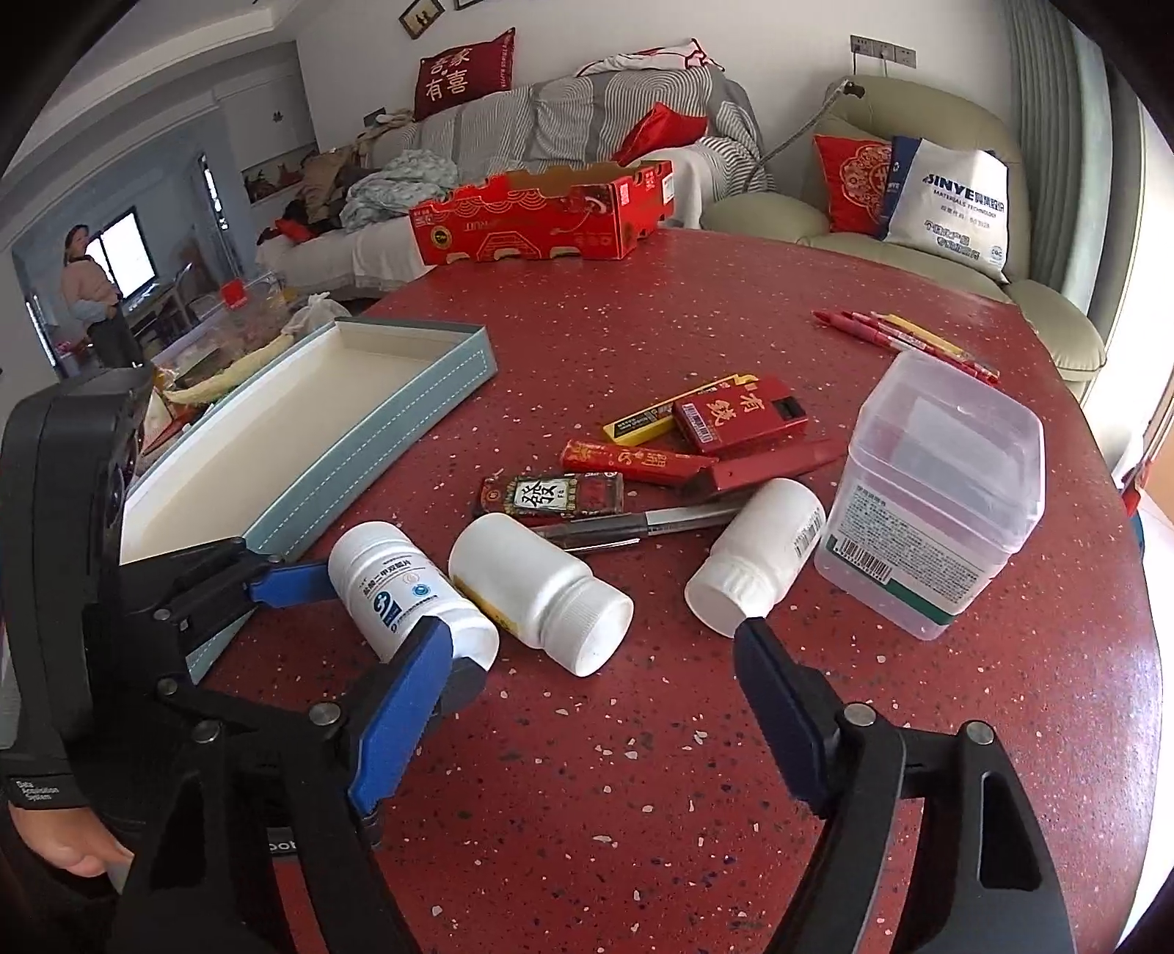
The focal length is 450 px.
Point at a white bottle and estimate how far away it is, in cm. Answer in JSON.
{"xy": [527, 584], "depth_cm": 14.1}
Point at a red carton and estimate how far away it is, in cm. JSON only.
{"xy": [760, 412], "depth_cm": 21.9}
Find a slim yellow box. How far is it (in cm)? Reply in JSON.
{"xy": [637, 428], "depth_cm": 22.7}
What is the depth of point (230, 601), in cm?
12.5
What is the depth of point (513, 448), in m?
0.240
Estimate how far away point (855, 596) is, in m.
0.154
